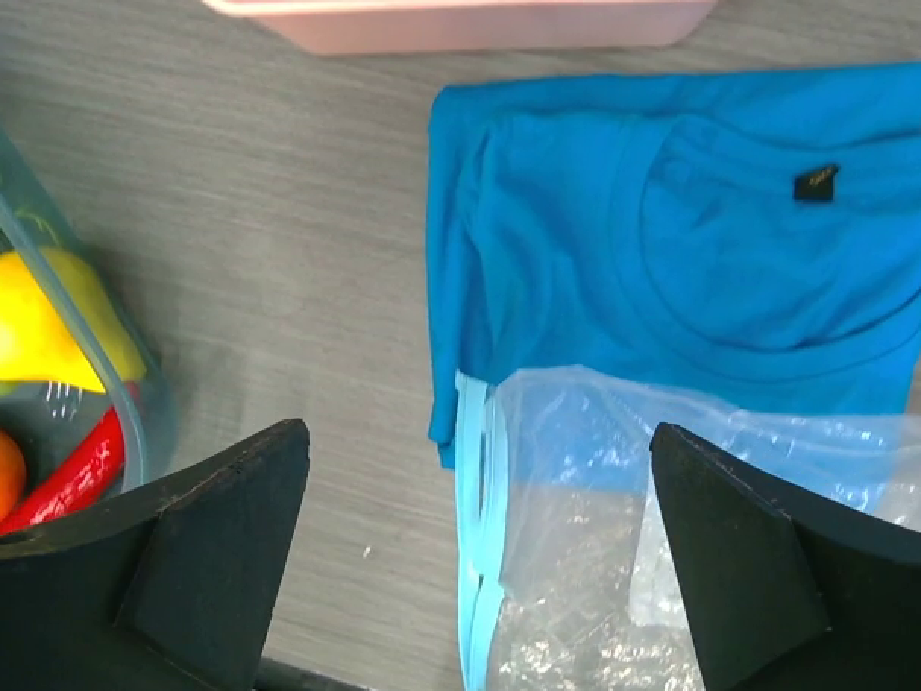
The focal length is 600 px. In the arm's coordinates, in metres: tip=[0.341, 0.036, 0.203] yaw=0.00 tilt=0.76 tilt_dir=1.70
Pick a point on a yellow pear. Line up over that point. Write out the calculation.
Yellow pear: at (38, 348)
Where the gripper would land: (519, 363)
Error right in the image ≈ -0.245 m
Error up in the image ≈ 0.006 m
Image right, in the arm's axes = (cos(yaw), sin(yaw)) = (cos(0.00), sin(0.00)) = (1.000, 0.000)
Image up, in the arm's axes = (-sin(yaw), cos(yaw)) = (0.000, 1.000)
Move = error right × image right + error up × image up = -0.245 × (1.000, 0.000) + 0.006 × (0.000, 1.000) = (-0.245, 0.006) m
Target = tip + move = (0.341, 0.036) + (-0.245, 0.006) = (0.096, 0.042) m
Distance to move = √((-0.245)² + 0.006²) = 0.245 m
Lined up before moving (within 0.02 m)? 0.245 ≥ 0.02, so no
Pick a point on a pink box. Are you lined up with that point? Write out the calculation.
Pink box: at (322, 26)
Where the gripper would land: (519, 363)
Error right in the image ≈ -0.088 m
Error up in the image ≈ 0.153 m
Image right, in the arm's axes = (cos(yaw), sin(yaw)) = (cos(0.00), sin(0.00)) = (1.000, 0.000)
Image up, in the arm's axes = (-sin(yaw), cos(yaw)) = (0.000, 1.000)
Move = error right × image right + error up × image up = -0.088 × (1.000, 0.000) + 0.153 × (0.000, 1.000) = (-0.088, 0.153) m
Target = tip + move = (0.341, 0.036) + (-0.088, 0.153) = (0.253, 0.189) m
Distance to move = √((-0.088)² + 0.153²) = 0.177 m
Lined up (within 0.02 m)? 0.177 ≥ 0.02, so no
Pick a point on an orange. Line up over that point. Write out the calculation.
Orange: at (11, 459)
Where the gripper would land: (519, 363)
Error right in the image ≈ -0.308 m
Error up in the image ≈ -0.067 m
Image right, in the arm's axes = (cos(yaw), sin(yaw)) = (cos(0.00), sin(0.00)) = (1.000, 0.000)
Image up, in the arm's axes = (-sin(yaw), cos(yaw)) = (0.000, 1.000)
Move = error right × image right + error up × image up = -0.308 × (1.000, 0.000) + (-0.067) × (0.000, 1.000) = (-0.308, -0.067) m
Target = tip + move = (0.341, 0.036) + (-0.308, -0.067) = (0.033, -0.031) m
Distance to move = √((-0.308)² + (-0.067)²) = 0.315 m
Lined up before moving (within 0.02 m)? 0.315 ≥ 0.02, so no
